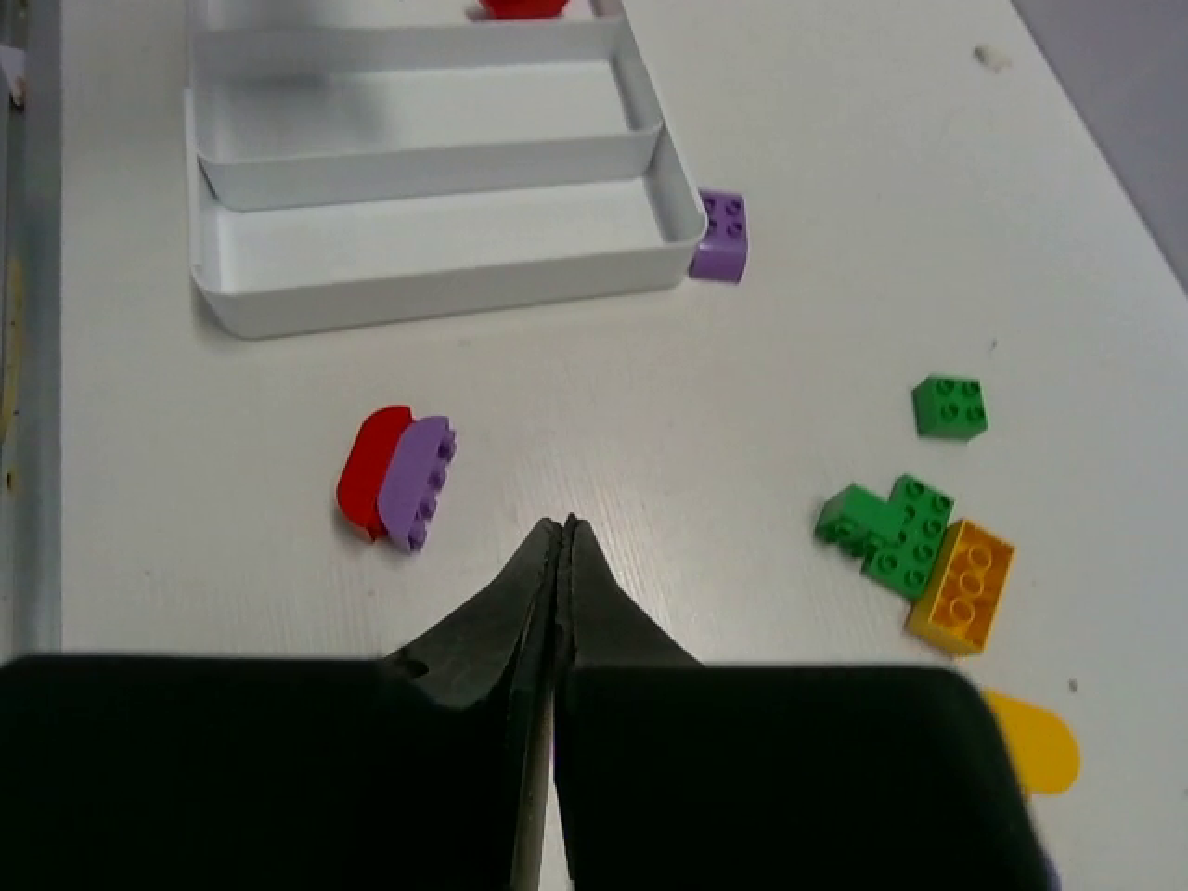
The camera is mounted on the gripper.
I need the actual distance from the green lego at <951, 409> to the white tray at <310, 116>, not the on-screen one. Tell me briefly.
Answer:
approx 42 cm
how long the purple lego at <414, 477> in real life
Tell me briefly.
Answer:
I'd put the purple lego at <414, 477> at 6 cm.
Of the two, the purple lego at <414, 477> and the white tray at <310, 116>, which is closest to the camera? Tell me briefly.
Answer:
The purple lego.
